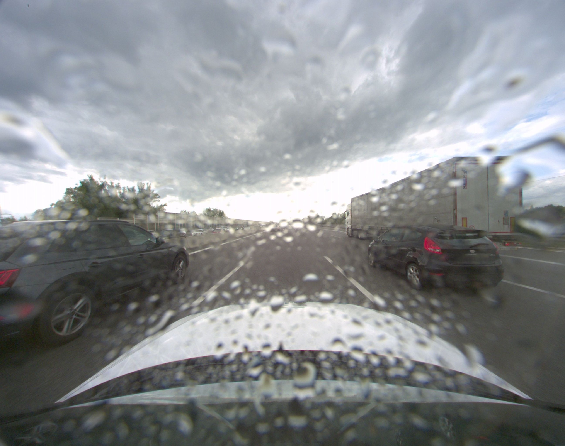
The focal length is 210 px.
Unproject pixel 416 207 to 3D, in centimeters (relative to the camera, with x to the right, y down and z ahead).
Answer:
(662, -72, 1072)

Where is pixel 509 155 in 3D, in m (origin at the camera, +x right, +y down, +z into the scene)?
(7.65, -2.23, 7.24)

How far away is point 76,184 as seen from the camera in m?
54.9

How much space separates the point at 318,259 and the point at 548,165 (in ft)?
27.5

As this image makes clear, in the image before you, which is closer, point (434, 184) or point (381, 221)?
point (434, 184)

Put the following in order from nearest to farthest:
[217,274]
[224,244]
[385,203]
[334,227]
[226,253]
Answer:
[217,274] < [226,253] < [385,203] < [224,244] < [334,227]

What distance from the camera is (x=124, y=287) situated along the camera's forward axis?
3.78m

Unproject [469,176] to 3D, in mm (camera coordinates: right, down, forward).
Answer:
(6459, -1576, 7465)

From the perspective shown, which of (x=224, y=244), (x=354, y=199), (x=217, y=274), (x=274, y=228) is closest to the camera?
(x=217, y=274)

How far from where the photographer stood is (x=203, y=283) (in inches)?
222

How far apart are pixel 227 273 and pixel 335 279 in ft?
11.1

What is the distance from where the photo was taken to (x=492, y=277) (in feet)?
10.1

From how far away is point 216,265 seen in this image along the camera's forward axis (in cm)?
827

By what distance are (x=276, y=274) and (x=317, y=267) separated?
1.76m

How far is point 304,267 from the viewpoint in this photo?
752 centimetres

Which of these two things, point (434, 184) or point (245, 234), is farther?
point (245, 234)

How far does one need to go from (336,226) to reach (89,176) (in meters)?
71.6

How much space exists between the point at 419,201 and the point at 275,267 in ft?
26.3

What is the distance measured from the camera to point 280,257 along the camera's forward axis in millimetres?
9794

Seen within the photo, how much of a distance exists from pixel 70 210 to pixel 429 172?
88.5 m

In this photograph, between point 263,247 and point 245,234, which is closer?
point 263,247

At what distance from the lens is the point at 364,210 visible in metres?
18.2

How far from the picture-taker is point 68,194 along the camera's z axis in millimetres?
63250
